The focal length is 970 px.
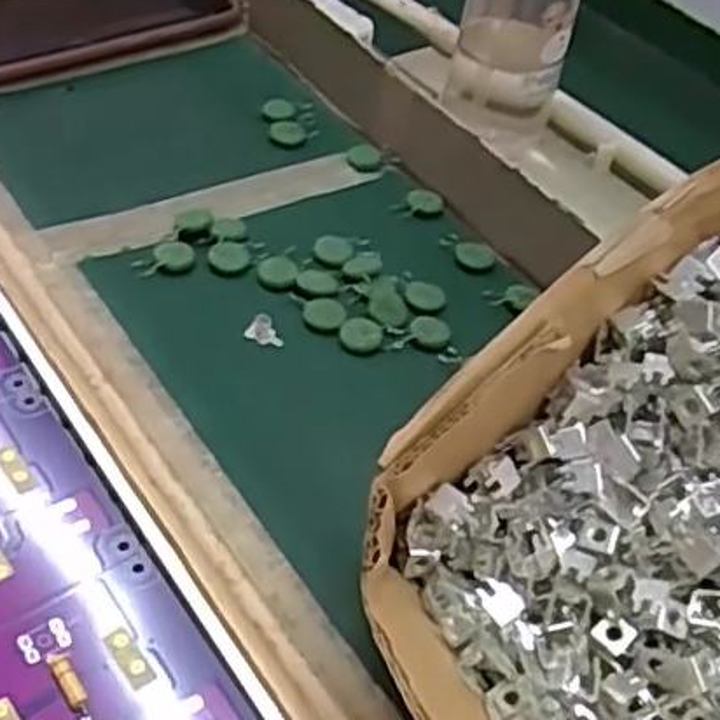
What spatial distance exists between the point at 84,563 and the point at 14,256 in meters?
0.144

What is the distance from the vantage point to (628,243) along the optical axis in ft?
0.983

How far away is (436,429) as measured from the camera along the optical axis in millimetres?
265

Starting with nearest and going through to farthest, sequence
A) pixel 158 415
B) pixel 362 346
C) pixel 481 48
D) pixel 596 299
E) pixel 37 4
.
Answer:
pixel 596 299, pixel 158 415, pixel 362 346, pixel 37 4, pixel 481 48

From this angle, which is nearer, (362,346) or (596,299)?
(596,299)

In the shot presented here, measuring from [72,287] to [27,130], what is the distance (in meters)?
0.126

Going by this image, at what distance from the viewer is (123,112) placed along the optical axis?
501 mm

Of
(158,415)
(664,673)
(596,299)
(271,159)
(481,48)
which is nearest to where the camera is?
(664,673)

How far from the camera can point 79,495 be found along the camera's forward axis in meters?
0.340

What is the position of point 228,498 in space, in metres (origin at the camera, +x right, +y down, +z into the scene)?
(-0.044, 0.047, 0.328)

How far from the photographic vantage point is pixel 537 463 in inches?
11.86

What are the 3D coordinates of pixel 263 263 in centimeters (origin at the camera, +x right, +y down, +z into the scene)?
(-4.1, -4.1, 41.2)

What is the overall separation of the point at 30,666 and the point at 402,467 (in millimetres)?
131

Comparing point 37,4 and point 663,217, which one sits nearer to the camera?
point 663,217

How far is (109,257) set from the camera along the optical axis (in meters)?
0.405

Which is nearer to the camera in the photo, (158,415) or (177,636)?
(177,636)

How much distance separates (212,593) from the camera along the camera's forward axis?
30.9 centimetres

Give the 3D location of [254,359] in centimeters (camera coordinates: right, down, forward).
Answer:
(-4.1, 0.0, 38.2)

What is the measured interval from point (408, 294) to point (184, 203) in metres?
0.109

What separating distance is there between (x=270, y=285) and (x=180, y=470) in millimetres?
102

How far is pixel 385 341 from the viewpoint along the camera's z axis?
39.0 cm

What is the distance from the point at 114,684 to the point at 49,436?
0.338ft

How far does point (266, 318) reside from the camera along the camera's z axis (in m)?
0.386
